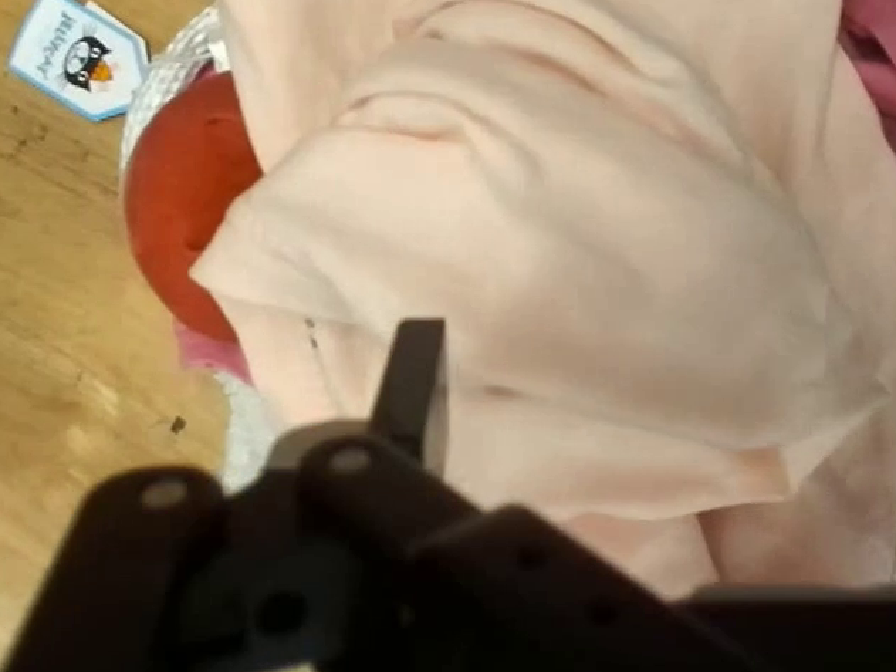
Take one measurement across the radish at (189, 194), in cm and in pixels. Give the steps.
Real size ~ 7.0 cm
Endpoints: (171, 311), (209, 73)
Size in the image = sqrt((209 - 171)**2 + (311 - 73)**2) = 241 px
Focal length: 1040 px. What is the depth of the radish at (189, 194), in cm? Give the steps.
Distance = focal length * real size / size in the image = 1040 * 7.0 / 241 = 30.2 cm
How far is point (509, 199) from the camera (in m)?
0.204
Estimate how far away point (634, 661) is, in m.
0.078
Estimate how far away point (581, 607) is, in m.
0.085
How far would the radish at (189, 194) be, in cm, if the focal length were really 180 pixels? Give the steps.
Distance = focal length * real size / size in the image = 180 * 7.0 / 241 = 5.2 cm
